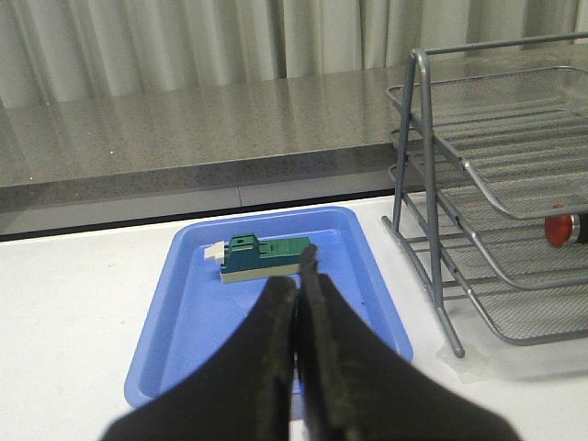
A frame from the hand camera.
Question: Camera-to-spot at (539, 374) range (inches)?
Answer: Approximately 16.1 in.

Question: Give a pixel on any tray, and its distance along the optical axis in inches.
Answer: (197, 341), 19.1 in

Question: Measured from the camera, is the spot at (86, 346) farther than the rack? True or false?
Answer: True.

